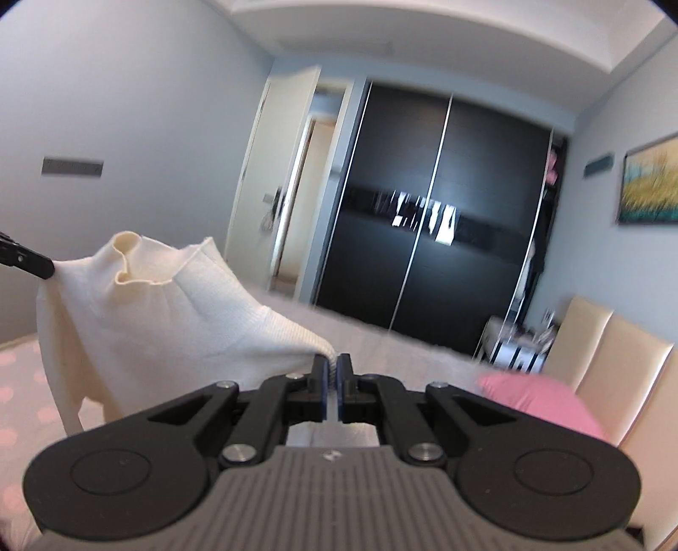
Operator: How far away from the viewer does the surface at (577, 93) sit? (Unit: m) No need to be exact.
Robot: Around 1.5 metres.
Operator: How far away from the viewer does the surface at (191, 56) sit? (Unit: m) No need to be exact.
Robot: Around 1.5 metres.
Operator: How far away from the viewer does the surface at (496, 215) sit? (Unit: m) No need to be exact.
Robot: Around 2.2 metres.
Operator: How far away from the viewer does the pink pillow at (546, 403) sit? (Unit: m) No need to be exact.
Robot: Around 0.8 metres.
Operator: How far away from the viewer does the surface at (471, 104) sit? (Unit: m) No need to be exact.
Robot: Around 2.1 metres.
